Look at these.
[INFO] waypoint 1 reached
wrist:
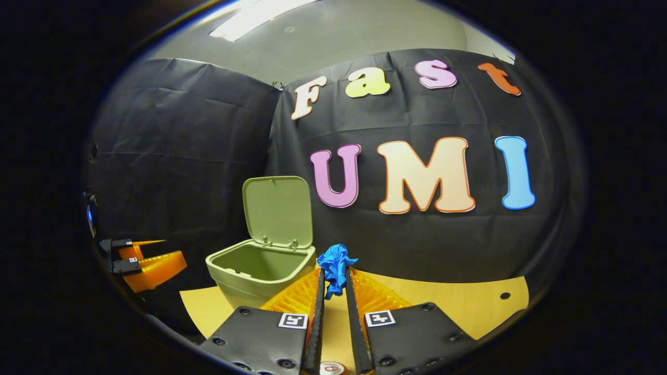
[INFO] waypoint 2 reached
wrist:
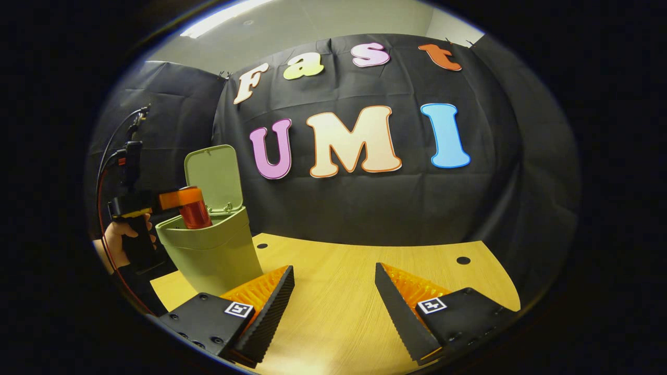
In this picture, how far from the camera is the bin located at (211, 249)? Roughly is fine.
about 24 cm
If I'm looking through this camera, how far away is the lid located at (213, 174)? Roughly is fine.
about 39 cm
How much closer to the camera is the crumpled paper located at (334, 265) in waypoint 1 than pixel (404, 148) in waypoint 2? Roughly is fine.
44 cm
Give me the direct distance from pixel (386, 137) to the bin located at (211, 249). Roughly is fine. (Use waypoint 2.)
about 67 cm
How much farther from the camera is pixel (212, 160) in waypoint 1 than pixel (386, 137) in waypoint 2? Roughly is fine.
9 cm
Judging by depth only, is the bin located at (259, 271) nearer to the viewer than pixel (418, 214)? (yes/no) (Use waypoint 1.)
yes
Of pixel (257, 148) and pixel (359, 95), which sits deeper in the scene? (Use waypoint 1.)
pixel (257, 148)
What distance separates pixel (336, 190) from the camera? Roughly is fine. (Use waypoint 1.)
about 75 cm
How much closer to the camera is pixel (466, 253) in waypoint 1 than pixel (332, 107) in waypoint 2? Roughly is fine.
20 cm
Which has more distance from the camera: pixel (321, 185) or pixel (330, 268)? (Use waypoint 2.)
pixel (321, 185)
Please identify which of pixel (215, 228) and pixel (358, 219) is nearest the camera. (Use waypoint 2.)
pixel (215, 228)
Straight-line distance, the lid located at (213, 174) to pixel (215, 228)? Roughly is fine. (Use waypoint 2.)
about 23 cm
